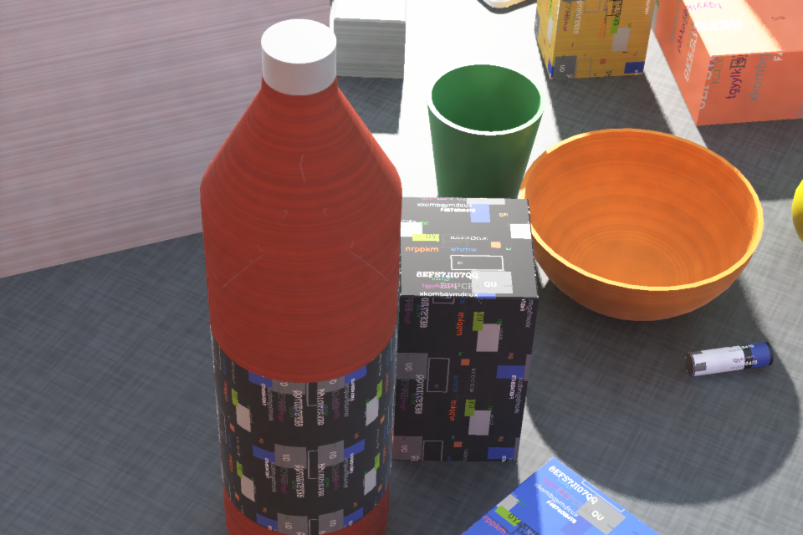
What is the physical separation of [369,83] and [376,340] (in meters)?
0.443

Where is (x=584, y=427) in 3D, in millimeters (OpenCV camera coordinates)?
(105, 92, 881)

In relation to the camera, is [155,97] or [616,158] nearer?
[155,97]

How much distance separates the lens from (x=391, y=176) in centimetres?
66.4

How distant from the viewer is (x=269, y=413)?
0.710 m

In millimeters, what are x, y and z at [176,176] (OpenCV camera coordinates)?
(-139, -56, 950)

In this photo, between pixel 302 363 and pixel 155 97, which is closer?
pixel 302 363

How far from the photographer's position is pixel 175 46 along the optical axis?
34.83 inches

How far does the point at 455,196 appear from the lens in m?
0.993

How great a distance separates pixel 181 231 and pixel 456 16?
1.021 ft

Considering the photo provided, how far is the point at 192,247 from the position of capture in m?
0.978

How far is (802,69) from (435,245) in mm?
392

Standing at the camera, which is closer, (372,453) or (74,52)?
(372,453)

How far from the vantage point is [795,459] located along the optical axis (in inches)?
34.22

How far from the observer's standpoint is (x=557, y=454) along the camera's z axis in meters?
0.866

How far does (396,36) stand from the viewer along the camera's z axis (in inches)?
42.69

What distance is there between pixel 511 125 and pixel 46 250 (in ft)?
1.012
